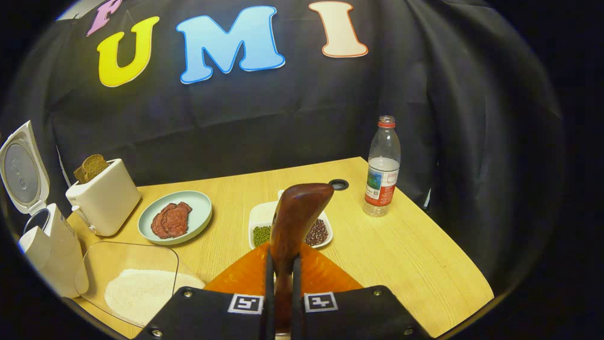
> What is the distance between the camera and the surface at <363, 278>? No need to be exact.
Roughly 248 millimetres.
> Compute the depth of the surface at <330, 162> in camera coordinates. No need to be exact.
Roughly 649 millimetres.
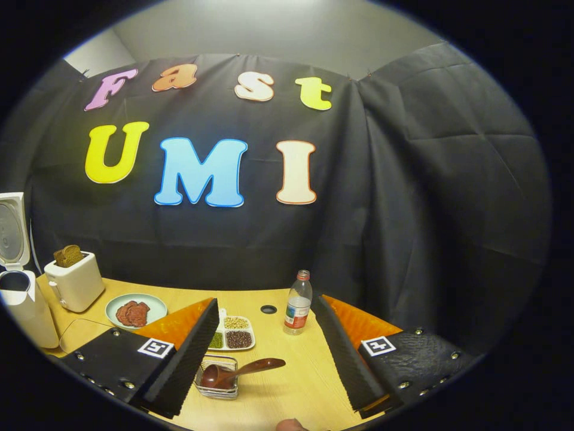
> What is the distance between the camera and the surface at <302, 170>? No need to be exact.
Roughly 782 millimetres.
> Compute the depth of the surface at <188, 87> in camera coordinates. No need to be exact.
Roughly 618 millimetres.
